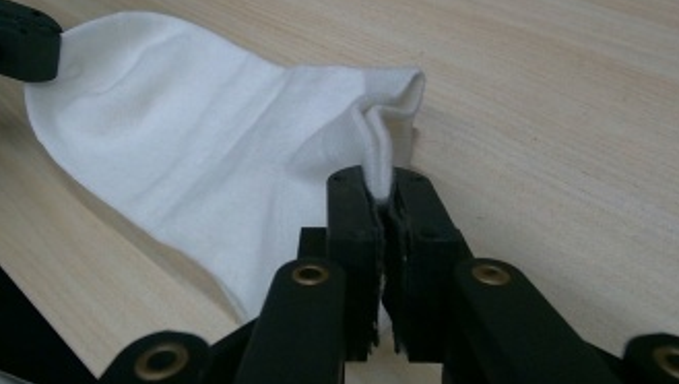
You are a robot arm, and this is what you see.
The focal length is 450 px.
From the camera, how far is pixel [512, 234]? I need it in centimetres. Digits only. 14.0
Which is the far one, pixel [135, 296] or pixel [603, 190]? pixel [135, 296]
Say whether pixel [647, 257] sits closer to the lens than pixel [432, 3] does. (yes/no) yes
